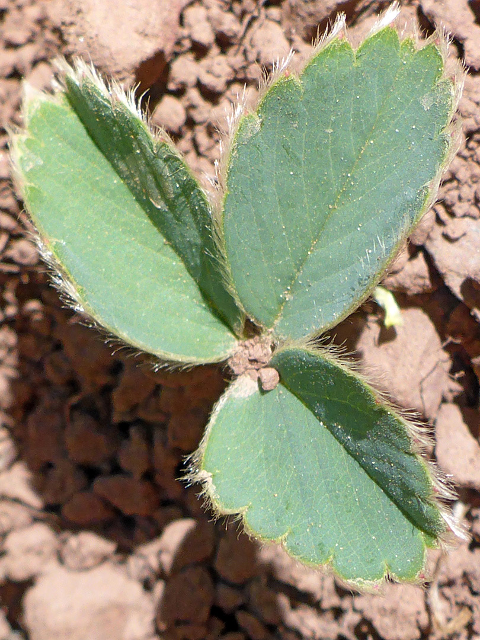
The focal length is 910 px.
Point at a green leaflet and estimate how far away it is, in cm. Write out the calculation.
Location: (333, 181)
Opposite edges: (262, 324), (408, 40)
Span in the image = sqrt((408 - 262)**2 + (324 - 40)**2) = 319 px
Physical span ~ 2.5 cm
Distance = focal length * physical span / span in the image = 910 * 2.5 / 319 = 7.1 cm
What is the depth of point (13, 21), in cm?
9.3
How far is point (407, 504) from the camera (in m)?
0.07
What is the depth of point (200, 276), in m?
0.08
